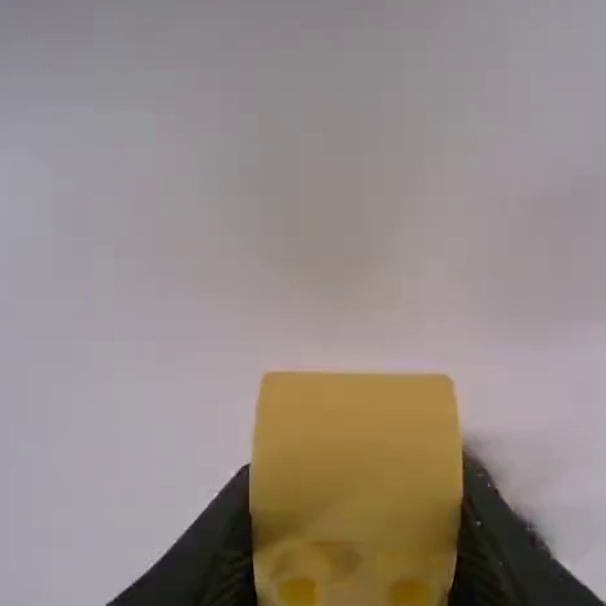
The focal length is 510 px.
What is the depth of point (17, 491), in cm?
17.8
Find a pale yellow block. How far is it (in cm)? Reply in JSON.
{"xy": [356, 467], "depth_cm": 7.8}
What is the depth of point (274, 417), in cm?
8.2
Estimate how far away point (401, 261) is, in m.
0.14
